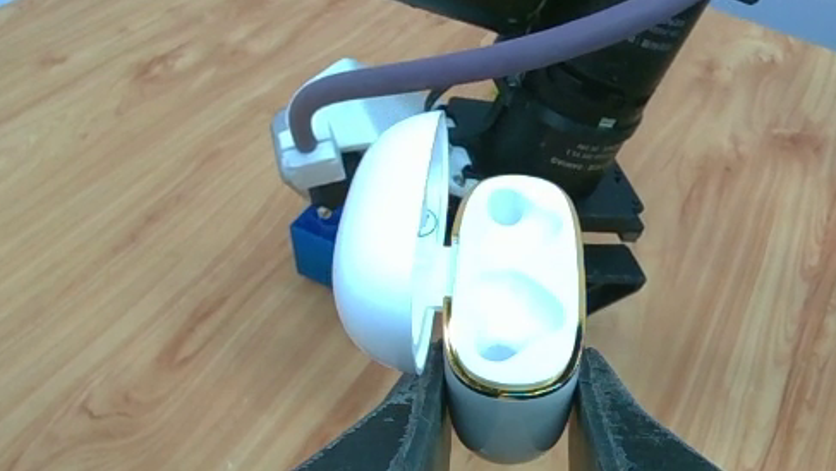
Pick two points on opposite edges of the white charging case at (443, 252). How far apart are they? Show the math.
True span ≈ 4.7 cm
Endpoints: (356, 172), (577, 376)
Apparent span = √((577 - 356)² + (376 - 172)²) = 301 px
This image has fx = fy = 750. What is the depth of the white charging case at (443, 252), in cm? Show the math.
Depth = focal length × true span / apparent span = 750 × 4.7 / 301 = 11.7 cm
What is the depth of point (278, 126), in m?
0.29
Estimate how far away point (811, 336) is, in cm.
44.0
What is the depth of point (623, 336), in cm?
42.5
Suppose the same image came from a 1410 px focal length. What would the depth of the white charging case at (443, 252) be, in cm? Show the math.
Depth = focal length × true span / apparent span = 1410 × 4.7 / 301 = 22.0 cm
